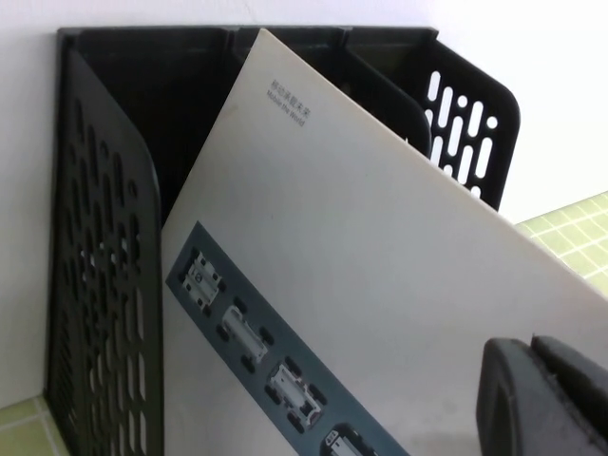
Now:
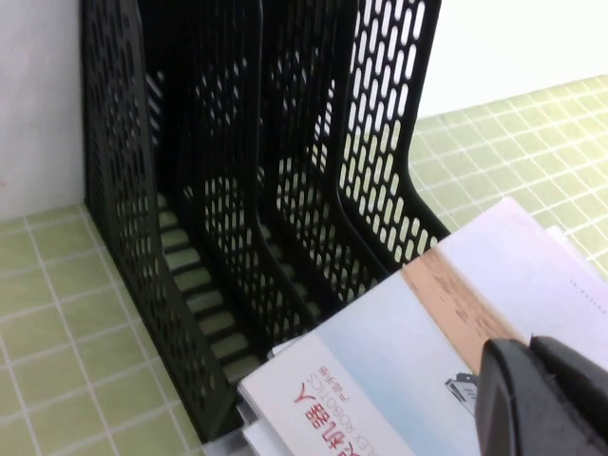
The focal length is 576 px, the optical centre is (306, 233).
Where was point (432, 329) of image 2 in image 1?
out of view
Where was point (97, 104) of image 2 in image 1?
[72, 283]
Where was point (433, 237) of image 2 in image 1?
hidden
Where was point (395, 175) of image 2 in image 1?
hidden
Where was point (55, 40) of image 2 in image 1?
[17, 202]
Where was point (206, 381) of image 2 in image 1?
out of view
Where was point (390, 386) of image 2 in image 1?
out of view
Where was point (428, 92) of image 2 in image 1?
hidden
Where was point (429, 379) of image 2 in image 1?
out of view
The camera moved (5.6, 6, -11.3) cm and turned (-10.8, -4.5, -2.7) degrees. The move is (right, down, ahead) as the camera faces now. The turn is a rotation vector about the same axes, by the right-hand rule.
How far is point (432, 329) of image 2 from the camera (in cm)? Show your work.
Match in image 1: out of view, so can't triangulate
Depth by eye ≈ 39.9 cm
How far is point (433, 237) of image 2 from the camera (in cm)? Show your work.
Match in image 1: hidden, so can't triangulate
Depth by eye ≈ 54.2 cm
